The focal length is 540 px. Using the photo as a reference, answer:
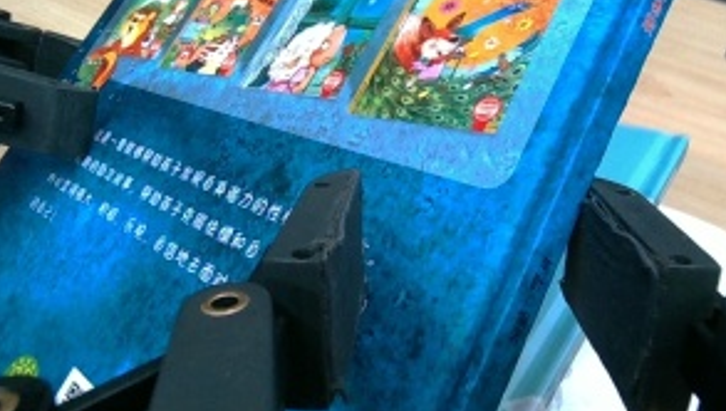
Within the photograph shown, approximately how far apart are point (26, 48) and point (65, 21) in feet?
0.78

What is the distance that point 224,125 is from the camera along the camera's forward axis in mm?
159

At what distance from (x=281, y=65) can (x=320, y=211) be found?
83 mm

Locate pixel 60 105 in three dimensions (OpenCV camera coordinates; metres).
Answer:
(-0.093, -0.031, 0.177)

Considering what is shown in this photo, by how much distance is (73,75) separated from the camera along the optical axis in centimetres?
22.5

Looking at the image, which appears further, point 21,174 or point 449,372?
point 21,174

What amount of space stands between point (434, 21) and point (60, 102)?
0.406 ft

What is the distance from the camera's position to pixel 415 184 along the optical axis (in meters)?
0.10

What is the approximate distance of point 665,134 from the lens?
205mm

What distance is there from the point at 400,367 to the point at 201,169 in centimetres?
9.0

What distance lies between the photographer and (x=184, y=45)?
0.620 ft

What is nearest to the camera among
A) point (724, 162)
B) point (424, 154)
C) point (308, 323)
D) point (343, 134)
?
point (308, 323)

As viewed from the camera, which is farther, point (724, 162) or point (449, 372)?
point (724, 162)

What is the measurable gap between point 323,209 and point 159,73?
0.13m

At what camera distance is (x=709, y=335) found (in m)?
0.07

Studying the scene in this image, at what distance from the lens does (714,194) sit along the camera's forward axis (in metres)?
0.29

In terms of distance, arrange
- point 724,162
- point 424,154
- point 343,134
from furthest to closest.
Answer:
point 724,162, point 343,134, point 424,154

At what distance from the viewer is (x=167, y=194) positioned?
158 mm

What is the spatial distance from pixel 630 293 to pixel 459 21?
0.07 metres

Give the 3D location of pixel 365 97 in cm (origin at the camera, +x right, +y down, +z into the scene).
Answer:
(0.1, -2.5, 12.4)

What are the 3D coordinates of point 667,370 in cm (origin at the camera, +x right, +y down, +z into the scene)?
(4.3, 2.3, 7.2)

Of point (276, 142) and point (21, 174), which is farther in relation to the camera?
point (21, 174)

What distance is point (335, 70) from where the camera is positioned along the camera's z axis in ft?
0.45
